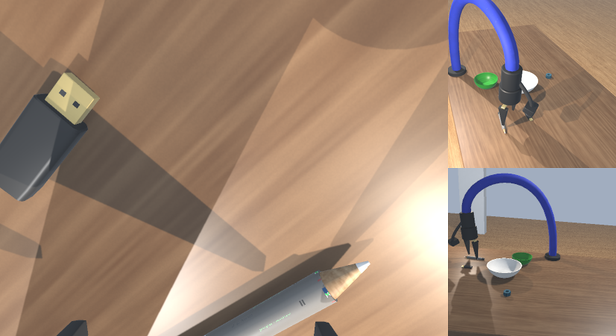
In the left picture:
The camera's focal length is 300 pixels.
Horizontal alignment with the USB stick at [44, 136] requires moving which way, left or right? Left, judging by the image.
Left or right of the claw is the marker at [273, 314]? Confirmed: right.
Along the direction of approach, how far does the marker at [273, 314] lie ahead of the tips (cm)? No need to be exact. 1 cm in the pointing direction.
